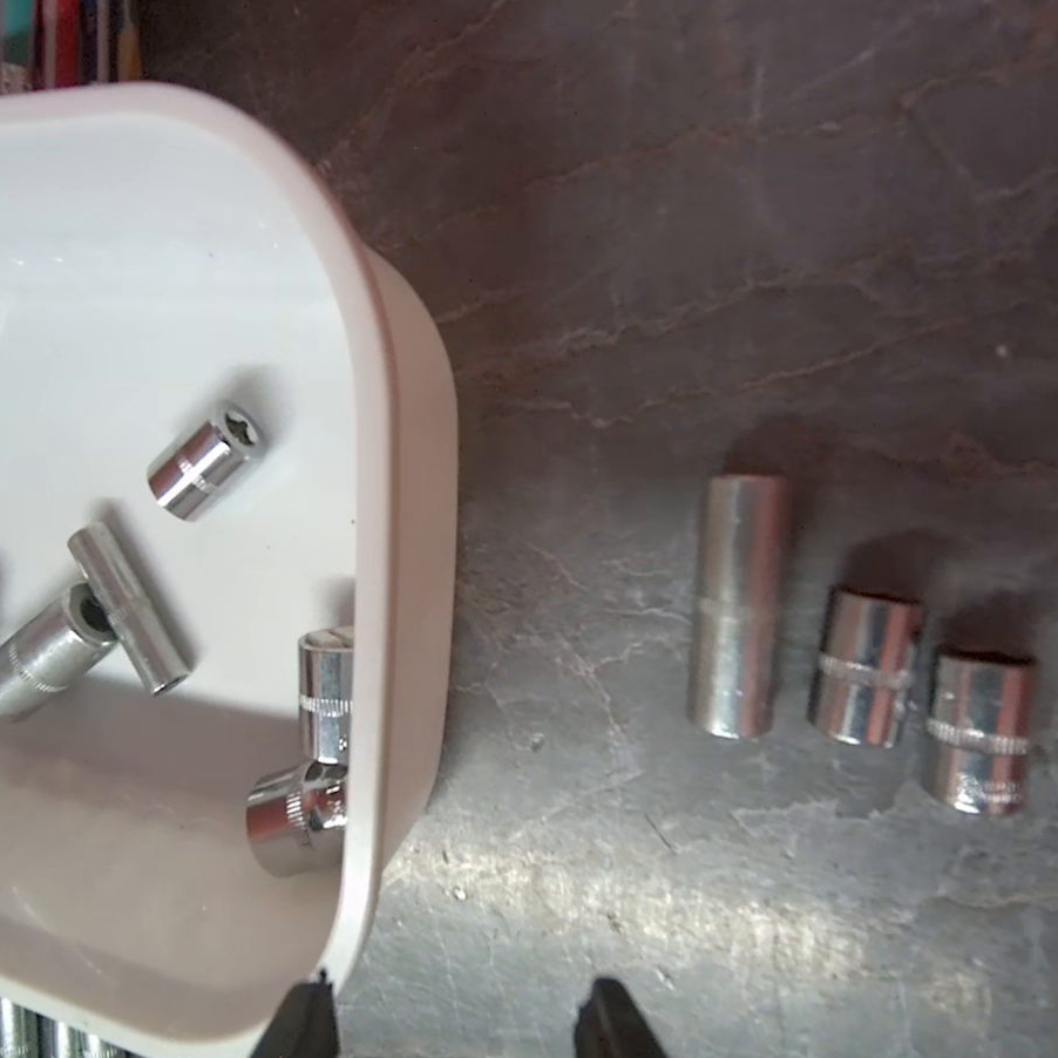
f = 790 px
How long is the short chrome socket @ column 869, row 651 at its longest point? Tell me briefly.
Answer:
I make the short chrome socket @ column 869, row 651 about 0.026 m.
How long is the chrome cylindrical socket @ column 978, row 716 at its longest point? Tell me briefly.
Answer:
I make the chrome cylindrical socket @ column 978, row 716 about 0.027 m.
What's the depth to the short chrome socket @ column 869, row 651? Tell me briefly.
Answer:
I'd estimate 0.144 m.
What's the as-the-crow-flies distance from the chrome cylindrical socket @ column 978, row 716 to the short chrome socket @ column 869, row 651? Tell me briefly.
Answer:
About 0.020 m, straight-line.
